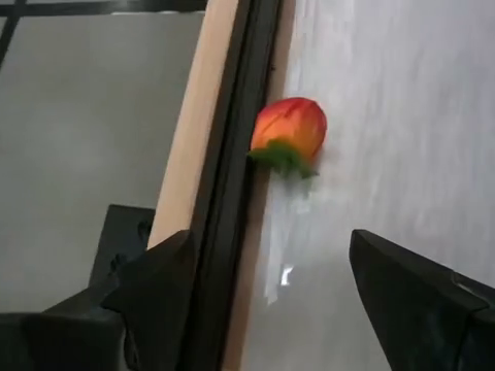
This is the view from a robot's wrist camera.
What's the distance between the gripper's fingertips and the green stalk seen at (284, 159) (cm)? 4.6 centimeters.
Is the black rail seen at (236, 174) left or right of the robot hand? Left.
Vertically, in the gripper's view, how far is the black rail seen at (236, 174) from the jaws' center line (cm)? 1.3 centimeters up.
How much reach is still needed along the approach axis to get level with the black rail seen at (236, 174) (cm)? 3.7 centimeters.
